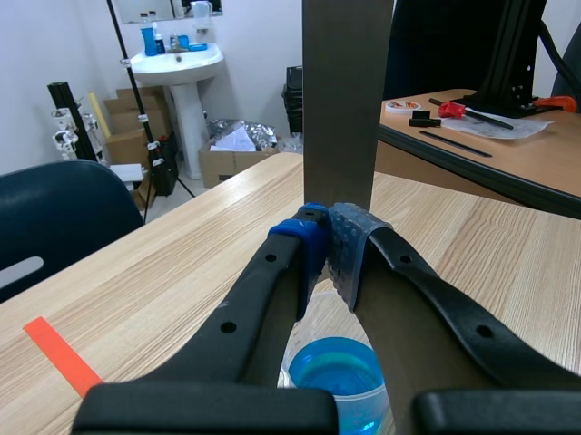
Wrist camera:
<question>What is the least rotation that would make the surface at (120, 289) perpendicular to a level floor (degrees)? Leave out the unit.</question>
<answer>90</answer>
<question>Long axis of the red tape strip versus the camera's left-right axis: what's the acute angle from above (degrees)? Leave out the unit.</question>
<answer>37</answer>
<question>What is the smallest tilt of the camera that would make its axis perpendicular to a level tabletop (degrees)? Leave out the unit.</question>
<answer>56</answer>
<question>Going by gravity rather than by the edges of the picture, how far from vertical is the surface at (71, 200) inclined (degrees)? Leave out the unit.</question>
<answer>23</answer>
